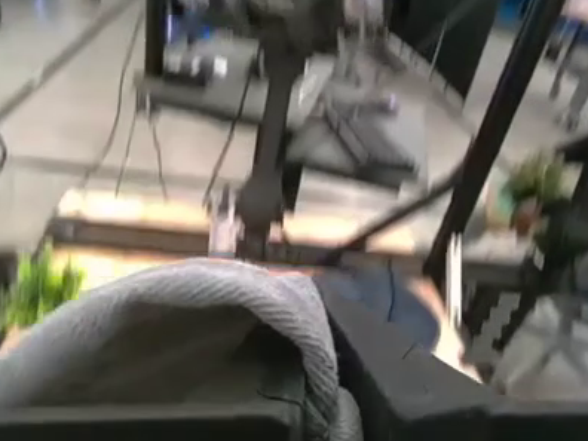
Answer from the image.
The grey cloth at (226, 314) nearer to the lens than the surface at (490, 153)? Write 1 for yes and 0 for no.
1
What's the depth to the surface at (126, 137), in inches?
122.3 inches
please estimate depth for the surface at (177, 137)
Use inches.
126.7 inches
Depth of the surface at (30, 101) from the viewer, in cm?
328.2 centimeters
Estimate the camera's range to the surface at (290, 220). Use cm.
104.6 centimeters
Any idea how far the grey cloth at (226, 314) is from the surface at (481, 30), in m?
4.565 meters
